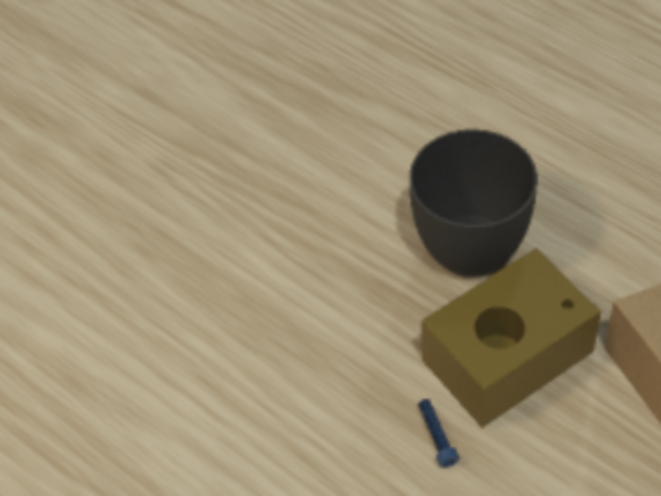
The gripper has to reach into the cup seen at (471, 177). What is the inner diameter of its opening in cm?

5 cm

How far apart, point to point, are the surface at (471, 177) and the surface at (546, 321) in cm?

9 cm

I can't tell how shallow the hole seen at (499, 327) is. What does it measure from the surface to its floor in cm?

2 cm

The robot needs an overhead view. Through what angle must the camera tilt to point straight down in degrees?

37 deg

